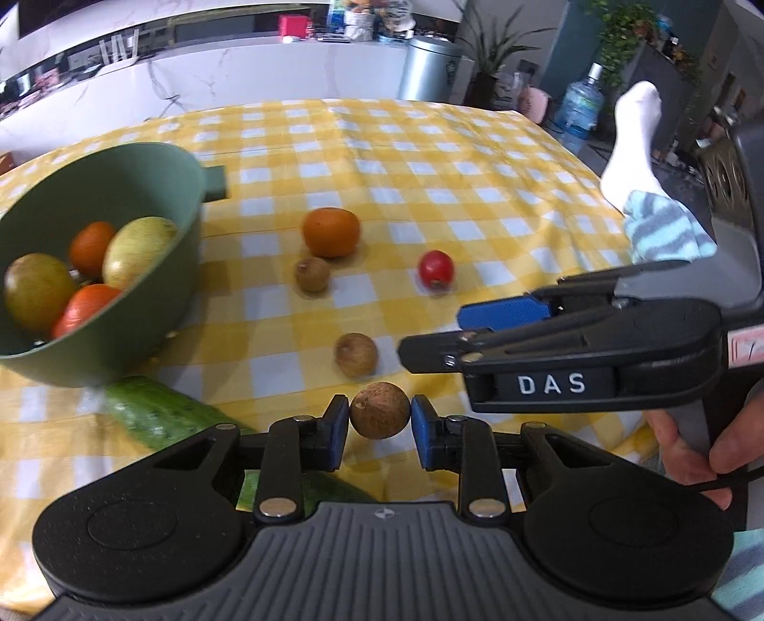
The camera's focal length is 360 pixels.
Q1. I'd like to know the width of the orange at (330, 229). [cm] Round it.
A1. 4cm

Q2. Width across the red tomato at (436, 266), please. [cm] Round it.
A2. 3cm

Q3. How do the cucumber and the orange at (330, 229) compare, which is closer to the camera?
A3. the cucumber

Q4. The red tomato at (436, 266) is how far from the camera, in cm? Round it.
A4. 26cm

